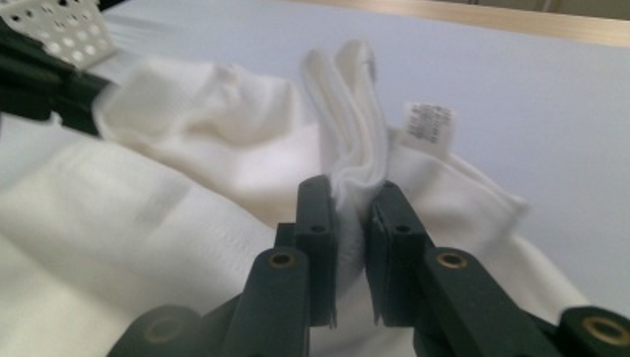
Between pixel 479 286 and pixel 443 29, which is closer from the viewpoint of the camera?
pixel 479 286

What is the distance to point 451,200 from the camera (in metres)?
0.136

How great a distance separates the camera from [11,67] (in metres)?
0.158

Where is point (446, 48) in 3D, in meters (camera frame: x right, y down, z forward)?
(0.114, -0.112, 0.300)

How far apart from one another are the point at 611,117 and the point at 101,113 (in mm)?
303

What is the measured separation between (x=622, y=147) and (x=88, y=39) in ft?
1.479

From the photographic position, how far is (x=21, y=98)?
6.48 inches

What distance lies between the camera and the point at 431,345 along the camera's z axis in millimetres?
67

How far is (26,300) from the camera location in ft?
0.592

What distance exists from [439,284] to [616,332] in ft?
0.084

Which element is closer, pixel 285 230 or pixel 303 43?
pixel 285 230

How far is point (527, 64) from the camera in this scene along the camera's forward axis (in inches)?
10.59

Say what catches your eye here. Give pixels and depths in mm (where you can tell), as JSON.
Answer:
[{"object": "small sewn-in label", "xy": [430, 118]}, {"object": "cloth", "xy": [175, 152], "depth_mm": 182}]

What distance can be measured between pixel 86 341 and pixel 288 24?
332mm

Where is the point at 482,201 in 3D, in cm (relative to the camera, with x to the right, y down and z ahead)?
(6.7, 0.9, 13.8)

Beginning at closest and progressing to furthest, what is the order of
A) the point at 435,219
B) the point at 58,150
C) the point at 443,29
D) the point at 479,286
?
the point at 479,286 → the point at 435,219 → the point at 58,150 → the point at 443,29

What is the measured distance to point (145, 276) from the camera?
163 mm

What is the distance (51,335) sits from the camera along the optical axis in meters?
0.164
